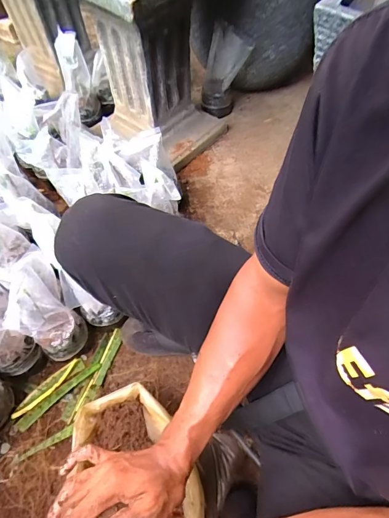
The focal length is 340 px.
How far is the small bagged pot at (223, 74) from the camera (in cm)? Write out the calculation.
Opposite edges: (232, 26), (214, 116)
Physical size: about 26.3 cm
Apparent size = sqrt((232 - 214)^2 + (116 - 26)^2) = 92 px
Distance = focal length * physical size / apparent size = 340 * 26.3 / 92 = 97.2 cm
